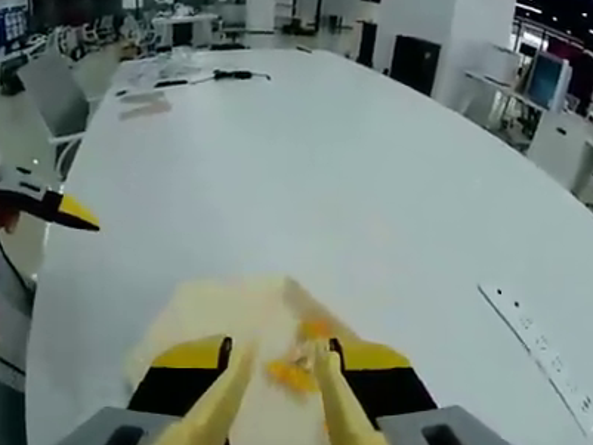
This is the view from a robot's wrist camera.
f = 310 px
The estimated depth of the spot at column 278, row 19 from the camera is 5.6 m.
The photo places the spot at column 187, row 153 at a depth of 0.6 m.
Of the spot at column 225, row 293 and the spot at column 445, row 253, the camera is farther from the spot at column 445, row 253.
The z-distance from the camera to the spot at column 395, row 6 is 2.5 m.
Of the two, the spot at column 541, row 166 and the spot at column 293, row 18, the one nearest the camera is the spot at column 541, row 166.
